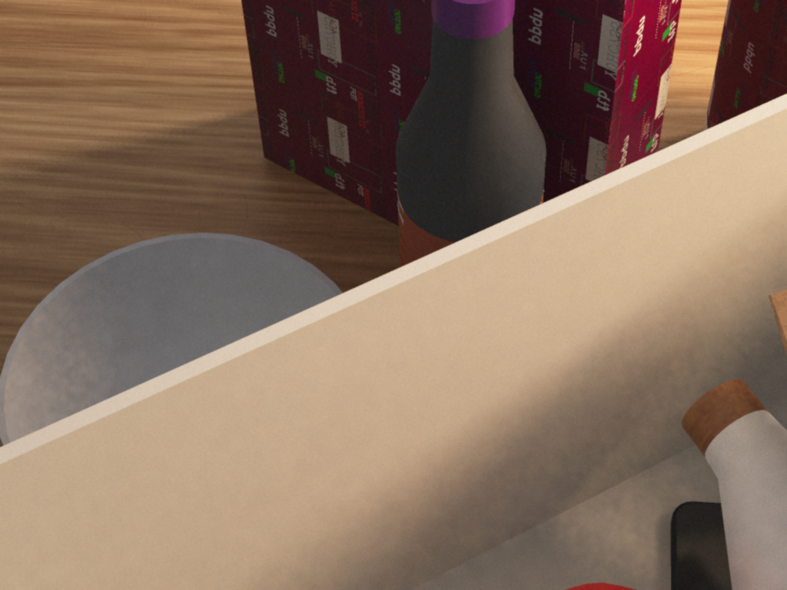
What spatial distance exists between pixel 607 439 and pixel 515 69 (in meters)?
0.157

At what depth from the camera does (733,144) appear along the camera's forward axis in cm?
53.6

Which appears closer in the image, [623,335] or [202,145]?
[623,335]

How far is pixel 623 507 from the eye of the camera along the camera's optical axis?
27.28 inches

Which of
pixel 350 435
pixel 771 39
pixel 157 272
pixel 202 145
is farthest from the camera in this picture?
pixel 202 145

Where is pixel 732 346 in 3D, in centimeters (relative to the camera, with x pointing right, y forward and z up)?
(13.8, 65.3, -2.1)

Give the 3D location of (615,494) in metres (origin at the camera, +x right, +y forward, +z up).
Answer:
(0.097, 0.697, -0.087)

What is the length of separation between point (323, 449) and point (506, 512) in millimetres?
139

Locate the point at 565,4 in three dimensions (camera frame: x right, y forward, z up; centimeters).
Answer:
(6.5, 60.7, 11.1)

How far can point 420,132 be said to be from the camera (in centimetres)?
61.5

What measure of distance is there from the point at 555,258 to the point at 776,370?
0.661ft

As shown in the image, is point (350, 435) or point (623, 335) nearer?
point (350, 435)

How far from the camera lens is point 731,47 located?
28.09 inches

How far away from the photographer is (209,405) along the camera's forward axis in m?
0.495

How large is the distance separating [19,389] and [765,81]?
35.3cm

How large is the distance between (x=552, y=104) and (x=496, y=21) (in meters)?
0.096

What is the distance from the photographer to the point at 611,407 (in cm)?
63.9

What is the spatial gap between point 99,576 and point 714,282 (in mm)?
250

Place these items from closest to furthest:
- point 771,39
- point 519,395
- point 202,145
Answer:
point 519,395 < point 771,39 < point 202,145

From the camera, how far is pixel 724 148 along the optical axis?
0.535 metres

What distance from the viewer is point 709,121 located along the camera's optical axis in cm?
76.5

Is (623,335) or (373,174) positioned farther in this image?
(373,174)

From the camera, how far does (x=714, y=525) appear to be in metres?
0.677
